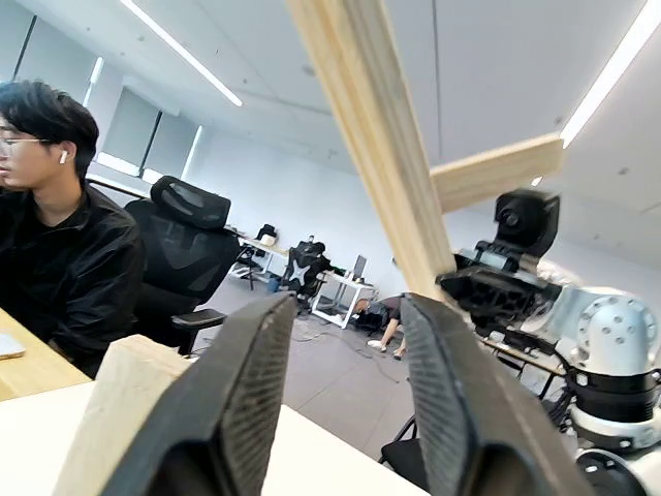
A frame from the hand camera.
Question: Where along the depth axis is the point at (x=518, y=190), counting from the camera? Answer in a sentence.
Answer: The distance between the lens and the point at (x=518, y=190) is 24.4 cm.

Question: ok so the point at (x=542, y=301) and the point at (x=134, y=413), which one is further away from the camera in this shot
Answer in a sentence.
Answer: Looking at the point at (x=542, y=301) and the point at (x=134, y=413), the one further back is the point at (x=542, y=301).

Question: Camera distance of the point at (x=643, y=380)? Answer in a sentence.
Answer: In camera coordinates, the point at (x=643, y=380) has a depth of 25.6 cm.

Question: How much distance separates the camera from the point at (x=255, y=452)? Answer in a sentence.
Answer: From the look of it, the point at (x=255, y=452) is 6.6 cm from the camera.

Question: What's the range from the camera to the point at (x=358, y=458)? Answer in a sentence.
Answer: Looking through the camera, the point at (x=358, y=458) is about 57.2 cm away.

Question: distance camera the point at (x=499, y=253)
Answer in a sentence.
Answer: The distance between the lens and the point at (x=499, y=253) is 24.8 cm.

